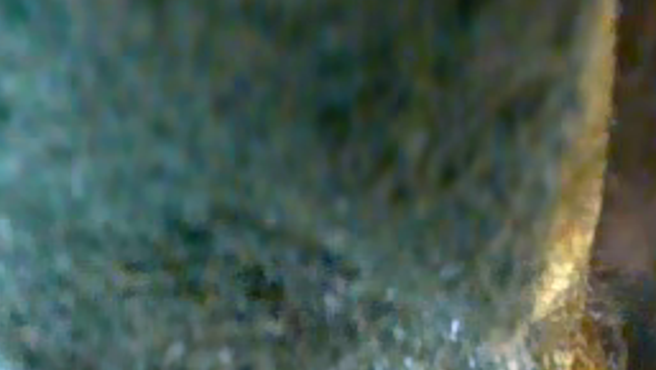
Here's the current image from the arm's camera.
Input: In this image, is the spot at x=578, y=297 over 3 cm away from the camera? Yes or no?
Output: Yes
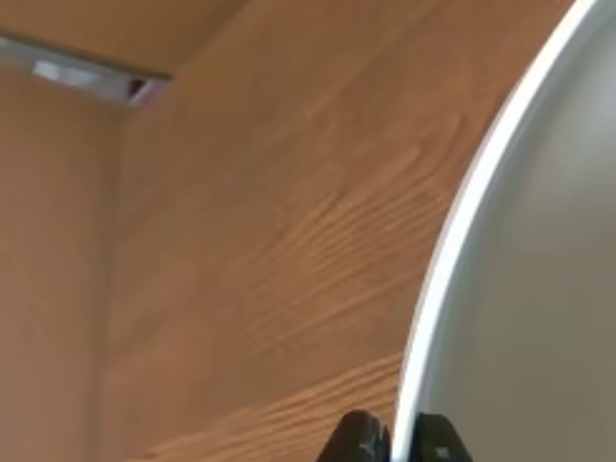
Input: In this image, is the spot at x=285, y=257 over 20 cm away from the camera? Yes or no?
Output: Yes
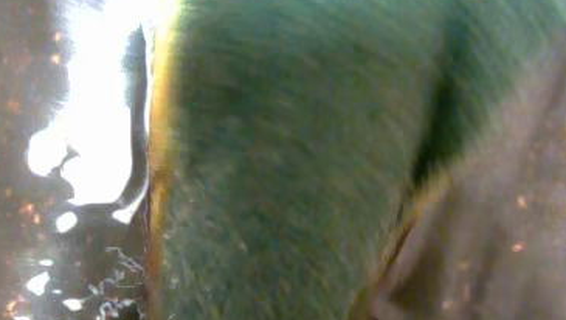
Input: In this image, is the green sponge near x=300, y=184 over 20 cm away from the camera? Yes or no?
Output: No
